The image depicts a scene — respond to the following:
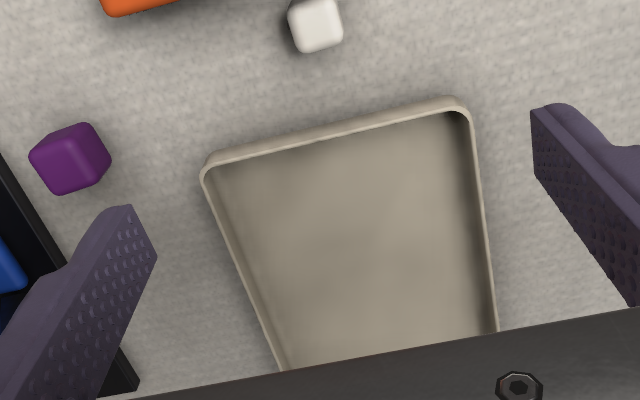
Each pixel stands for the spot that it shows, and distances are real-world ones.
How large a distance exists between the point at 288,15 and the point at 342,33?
0.028 metres

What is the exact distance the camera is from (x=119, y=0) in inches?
9.65

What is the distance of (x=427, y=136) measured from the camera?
0.325 metres

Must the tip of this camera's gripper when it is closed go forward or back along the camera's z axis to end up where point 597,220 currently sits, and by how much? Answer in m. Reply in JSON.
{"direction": "back", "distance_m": 0.045}

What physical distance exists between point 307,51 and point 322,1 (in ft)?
0.084

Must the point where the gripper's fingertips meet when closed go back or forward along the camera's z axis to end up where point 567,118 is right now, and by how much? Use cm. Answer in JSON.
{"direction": "back", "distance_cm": 2.3}

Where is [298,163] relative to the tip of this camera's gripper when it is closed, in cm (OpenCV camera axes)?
(-1.6, -1.9, 18.2)

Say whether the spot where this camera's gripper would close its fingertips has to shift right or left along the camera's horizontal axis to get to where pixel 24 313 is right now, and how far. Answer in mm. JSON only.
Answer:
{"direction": "left", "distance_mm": 67}

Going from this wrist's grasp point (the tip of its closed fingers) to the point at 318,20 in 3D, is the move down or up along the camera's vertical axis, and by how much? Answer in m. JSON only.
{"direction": "up", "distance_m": 0.086}

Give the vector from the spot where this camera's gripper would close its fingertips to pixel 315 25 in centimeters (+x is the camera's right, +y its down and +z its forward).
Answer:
(-0.5, -8.4, 11.8)

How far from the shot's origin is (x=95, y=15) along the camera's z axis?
0.965 ft

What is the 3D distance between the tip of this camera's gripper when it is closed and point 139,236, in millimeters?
56

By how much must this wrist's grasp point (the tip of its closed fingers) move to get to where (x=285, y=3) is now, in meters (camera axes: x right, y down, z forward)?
(-0.021, -0.102, 0.138)

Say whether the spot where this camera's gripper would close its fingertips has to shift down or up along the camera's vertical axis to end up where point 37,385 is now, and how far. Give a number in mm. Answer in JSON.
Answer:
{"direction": "down", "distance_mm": 38}

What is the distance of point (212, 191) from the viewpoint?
33.0 cm

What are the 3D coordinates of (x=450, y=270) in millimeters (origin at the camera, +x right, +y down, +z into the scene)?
(90, 49, 376)

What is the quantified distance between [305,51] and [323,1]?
0.086 feet

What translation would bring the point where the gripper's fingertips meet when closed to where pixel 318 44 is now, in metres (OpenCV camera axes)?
(-0.003, -0.076, 0.123)

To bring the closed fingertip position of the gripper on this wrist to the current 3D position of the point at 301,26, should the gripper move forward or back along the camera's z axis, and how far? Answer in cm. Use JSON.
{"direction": "forward", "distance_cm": 11.8}

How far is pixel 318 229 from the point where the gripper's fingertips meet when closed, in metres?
0.208
